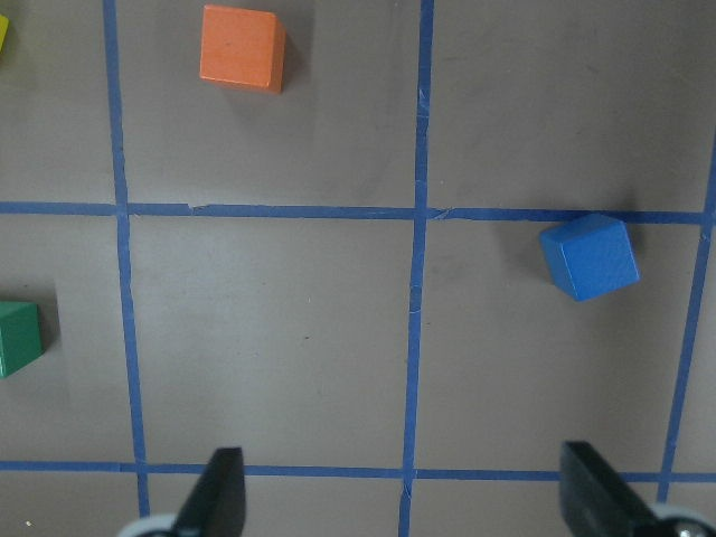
lateral delta fingertips to the green cube
29.0 centimetres left
How far must I push the gripper forward so the fingertips line up with the green cube?
26.0 centimetres
